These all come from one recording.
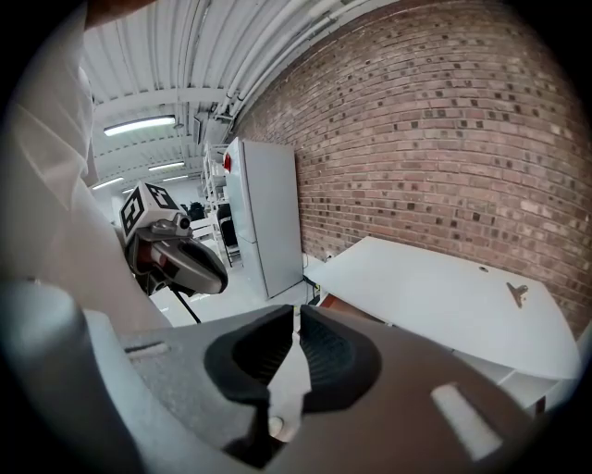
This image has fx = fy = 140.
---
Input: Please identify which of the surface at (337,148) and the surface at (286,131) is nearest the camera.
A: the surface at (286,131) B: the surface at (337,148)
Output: B: the surface at (337,148)
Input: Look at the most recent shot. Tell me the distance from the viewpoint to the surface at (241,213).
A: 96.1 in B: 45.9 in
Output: B: 45.9 in
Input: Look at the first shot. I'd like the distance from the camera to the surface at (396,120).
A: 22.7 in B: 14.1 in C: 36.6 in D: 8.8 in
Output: A: 22.7 in
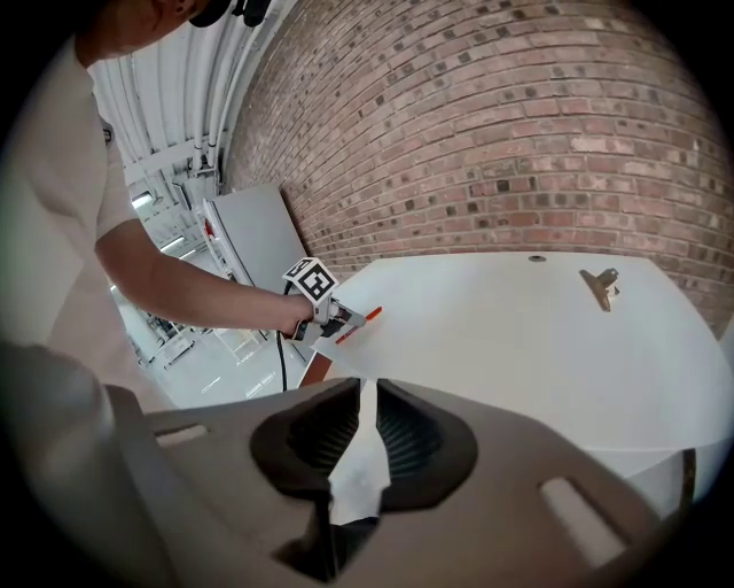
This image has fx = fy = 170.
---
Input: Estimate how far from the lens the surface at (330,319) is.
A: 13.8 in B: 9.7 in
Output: A: 13.8 in
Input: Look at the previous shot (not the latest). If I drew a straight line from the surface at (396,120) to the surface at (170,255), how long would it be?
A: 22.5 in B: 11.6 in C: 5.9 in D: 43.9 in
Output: D: 43.9 in
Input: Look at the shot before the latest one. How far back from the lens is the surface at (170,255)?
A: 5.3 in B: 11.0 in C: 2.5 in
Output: A: 5.3 in
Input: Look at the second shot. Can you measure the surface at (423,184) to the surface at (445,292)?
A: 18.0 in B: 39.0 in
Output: A: 18.0 in
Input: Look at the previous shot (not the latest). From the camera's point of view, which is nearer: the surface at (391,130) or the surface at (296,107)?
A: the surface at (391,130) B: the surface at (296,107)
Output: A: the surface at (391,130)
